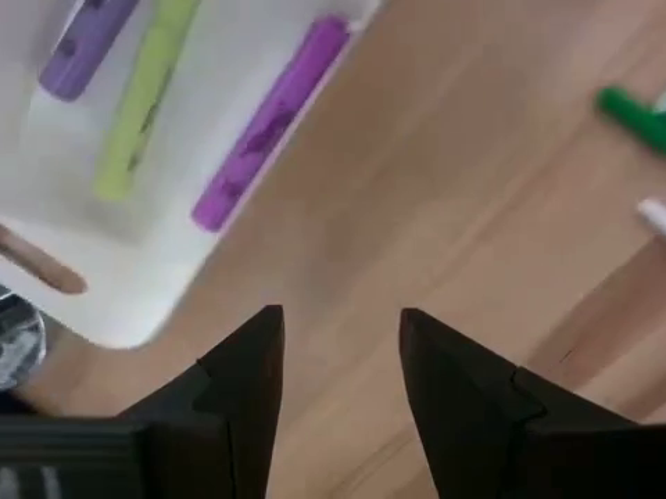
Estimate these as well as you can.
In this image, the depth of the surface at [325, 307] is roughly 26.2 centimetres.
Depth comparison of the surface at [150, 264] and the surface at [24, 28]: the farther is the surface at [150, 264].
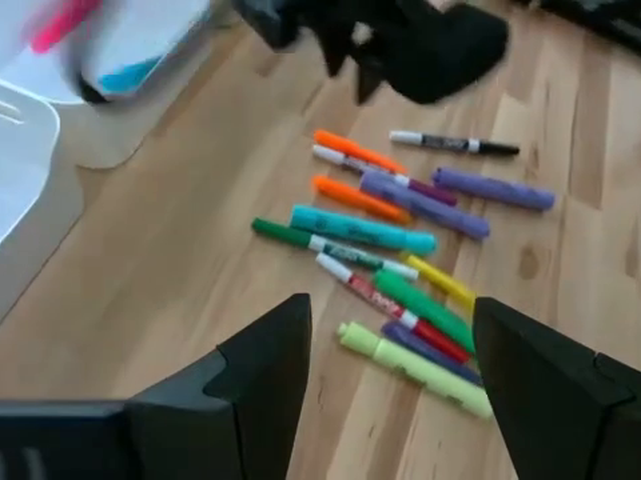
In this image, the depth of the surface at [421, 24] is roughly 23.2 centimetres.
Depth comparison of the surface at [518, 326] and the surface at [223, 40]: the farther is the surface at [223, 40].
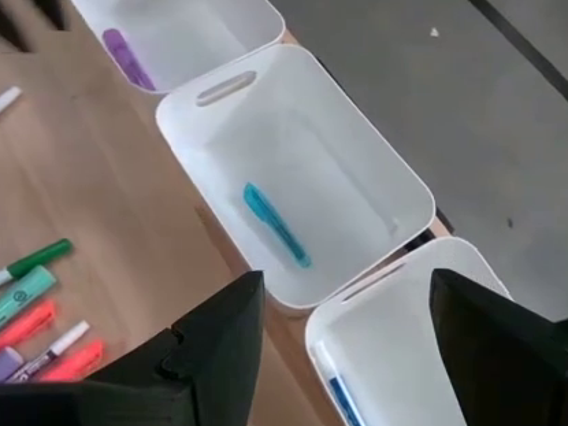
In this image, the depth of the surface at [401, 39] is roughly 164.9 centimetres.
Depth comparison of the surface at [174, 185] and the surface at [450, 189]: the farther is the surface at [450, 189].
